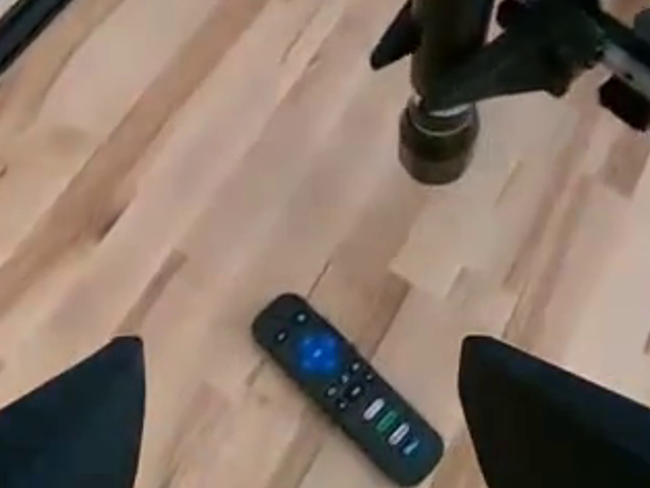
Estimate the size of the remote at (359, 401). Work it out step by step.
Real size: about 14.2 cm
Edges: (267, 307), (428, 472)
Apparent size = sqrt((428 - 267)^2 + (472 - 307)^2) = 231 px
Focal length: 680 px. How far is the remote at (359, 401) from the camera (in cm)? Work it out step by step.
Distance = focal length * real size / apparent size = 680 * 14.2 / 231 = 41.8 cm
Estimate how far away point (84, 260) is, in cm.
45.0
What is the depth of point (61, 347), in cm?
42.9
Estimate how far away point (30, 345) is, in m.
0.427
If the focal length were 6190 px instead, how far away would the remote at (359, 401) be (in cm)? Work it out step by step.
Distance = focal length * real size / apparent size = 6190 * 14.2 / 231 = 380.5 cm
